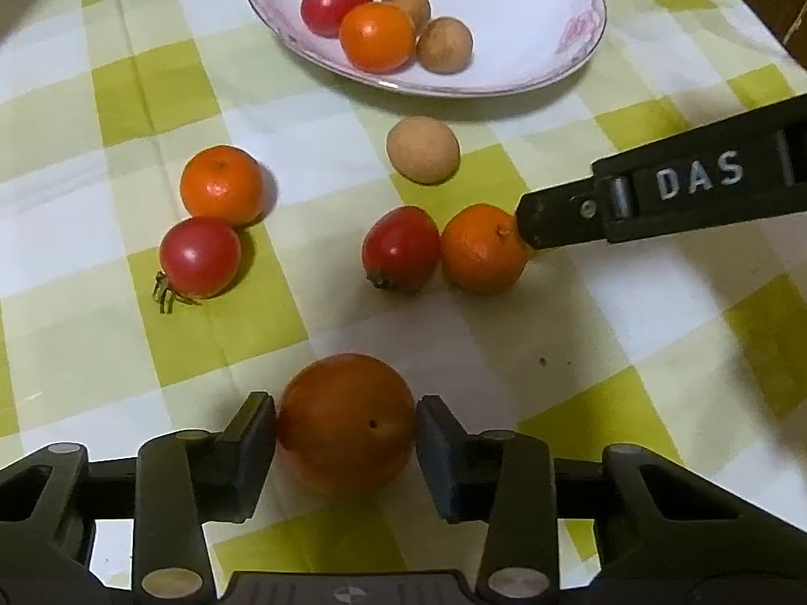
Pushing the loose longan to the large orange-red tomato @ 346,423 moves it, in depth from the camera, closer
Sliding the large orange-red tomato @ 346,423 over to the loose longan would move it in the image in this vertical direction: up.
